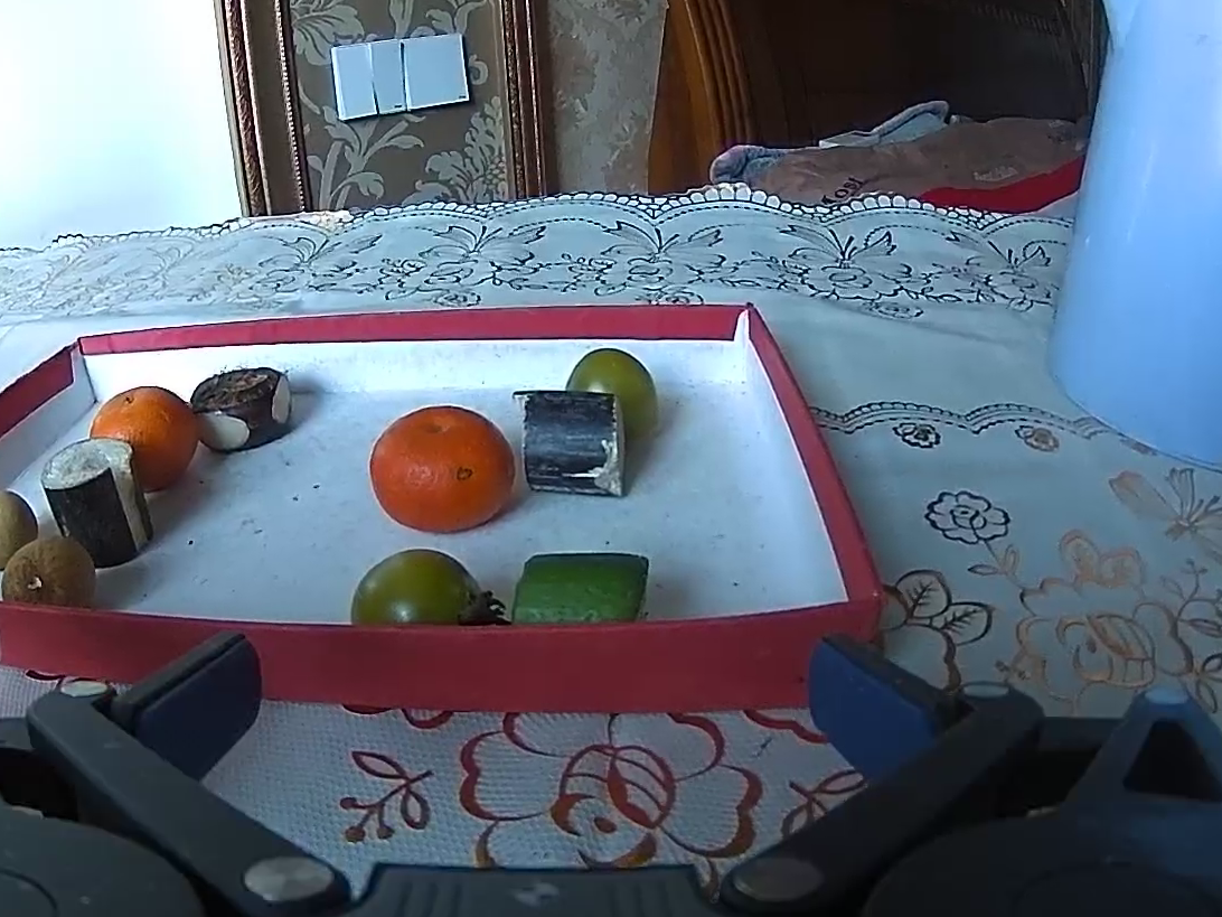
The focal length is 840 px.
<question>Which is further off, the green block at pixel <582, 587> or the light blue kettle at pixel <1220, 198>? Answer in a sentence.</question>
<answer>The light blue kettle is the farther one.</answer>
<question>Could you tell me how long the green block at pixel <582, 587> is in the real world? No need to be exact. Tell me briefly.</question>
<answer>Around 0.03 m, longest side.</answer>
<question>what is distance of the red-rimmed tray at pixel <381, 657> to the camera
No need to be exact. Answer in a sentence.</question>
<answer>It's 0.18 m away.</answer>
